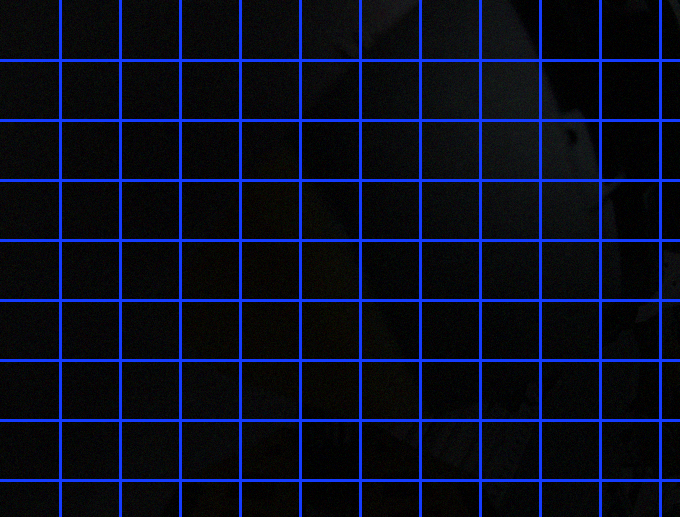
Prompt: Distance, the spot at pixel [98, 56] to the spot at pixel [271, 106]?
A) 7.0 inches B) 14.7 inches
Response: A)

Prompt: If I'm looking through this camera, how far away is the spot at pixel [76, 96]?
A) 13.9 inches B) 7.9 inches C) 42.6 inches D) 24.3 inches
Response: B)

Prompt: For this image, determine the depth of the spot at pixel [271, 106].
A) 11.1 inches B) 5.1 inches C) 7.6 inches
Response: A)

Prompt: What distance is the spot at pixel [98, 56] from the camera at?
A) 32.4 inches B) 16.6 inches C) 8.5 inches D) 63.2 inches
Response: C)

